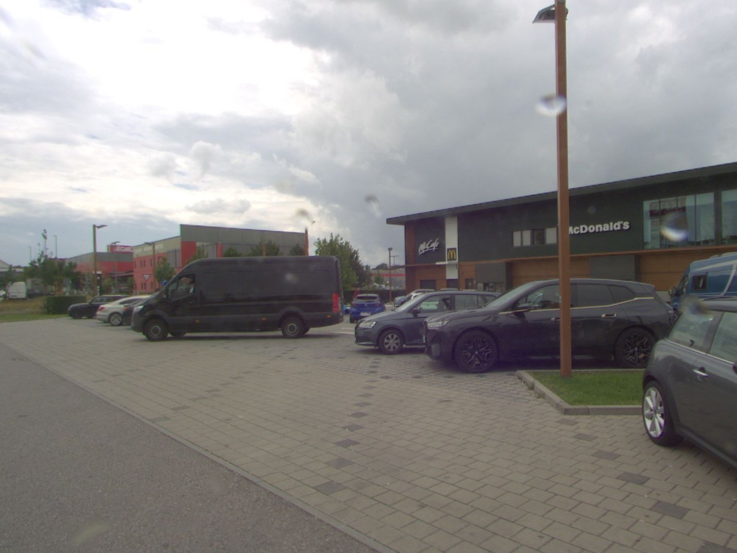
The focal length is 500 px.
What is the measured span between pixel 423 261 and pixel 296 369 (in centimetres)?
4583

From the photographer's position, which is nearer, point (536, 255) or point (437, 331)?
point (437, 331)

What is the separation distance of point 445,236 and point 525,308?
4441 centimetres

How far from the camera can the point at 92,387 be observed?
8435mm

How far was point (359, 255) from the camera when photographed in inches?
2279

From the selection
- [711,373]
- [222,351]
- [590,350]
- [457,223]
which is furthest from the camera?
[457,223]

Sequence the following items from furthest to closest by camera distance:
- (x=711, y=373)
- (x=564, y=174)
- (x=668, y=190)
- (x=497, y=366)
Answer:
(x=668, y=190) → (x=497, y=366) → (x=564, y=174) → (x=711, y=373)

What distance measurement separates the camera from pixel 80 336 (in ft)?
60.6

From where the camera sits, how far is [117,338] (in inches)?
674

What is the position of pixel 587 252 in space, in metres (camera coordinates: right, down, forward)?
(18.45, -1.92, 40.57)

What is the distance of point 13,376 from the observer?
9.52 m

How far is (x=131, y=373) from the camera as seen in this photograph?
32.3 ft

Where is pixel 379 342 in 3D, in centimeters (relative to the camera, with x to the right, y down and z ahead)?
(27, 151, 1187)

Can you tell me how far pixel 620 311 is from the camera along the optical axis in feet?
29.1

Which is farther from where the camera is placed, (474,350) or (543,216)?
(543,216)

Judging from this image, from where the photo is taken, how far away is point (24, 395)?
7.71 metres

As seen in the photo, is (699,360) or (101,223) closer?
(699,360)

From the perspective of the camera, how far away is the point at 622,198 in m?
38.3

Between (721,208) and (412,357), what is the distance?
3309 cm

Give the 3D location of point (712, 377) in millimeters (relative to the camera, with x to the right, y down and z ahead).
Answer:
(2732, 770, 3730)

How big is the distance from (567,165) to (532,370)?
3446 mm

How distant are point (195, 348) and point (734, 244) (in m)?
34.1

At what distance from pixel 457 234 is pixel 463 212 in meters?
3.32
